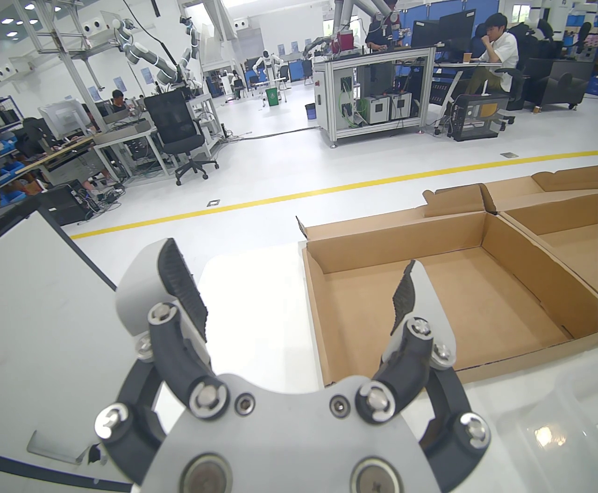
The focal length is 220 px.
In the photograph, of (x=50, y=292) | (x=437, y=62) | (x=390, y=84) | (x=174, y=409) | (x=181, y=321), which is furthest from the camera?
(x=390, y=84)

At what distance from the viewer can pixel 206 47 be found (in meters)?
4.736

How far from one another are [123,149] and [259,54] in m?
4.489

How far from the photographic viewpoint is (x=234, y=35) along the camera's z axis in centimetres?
501.2

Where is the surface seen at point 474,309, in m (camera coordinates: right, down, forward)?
(0.257, 0.082, 0.300)

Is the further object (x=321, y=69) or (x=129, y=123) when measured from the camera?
(x=129, y=123)

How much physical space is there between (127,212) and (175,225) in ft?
3.048

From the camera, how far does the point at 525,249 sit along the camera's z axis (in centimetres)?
29.8

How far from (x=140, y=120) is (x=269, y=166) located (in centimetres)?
200.8

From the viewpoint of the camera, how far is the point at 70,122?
2.844m

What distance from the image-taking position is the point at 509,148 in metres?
2.156

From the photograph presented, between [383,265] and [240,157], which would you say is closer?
[383,265]

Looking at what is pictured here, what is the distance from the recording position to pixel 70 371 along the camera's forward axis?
39.7cm

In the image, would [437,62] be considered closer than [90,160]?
Yes

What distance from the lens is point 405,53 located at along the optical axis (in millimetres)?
2228

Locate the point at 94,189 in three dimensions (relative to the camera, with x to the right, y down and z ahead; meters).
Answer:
(-2.854, -0.887, 3.076)

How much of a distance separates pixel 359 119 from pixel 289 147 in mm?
999

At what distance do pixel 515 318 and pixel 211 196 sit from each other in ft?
8.450

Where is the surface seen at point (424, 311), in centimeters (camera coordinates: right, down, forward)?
(5.4, 2.5, 8.9)

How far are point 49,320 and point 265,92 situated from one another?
23.595 ft

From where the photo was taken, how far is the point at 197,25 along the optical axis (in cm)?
333.8

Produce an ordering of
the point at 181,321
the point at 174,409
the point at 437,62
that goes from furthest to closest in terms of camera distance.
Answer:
the point at 437,62
the point at 174,409
the point at 181,321

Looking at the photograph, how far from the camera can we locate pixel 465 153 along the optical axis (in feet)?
7.245
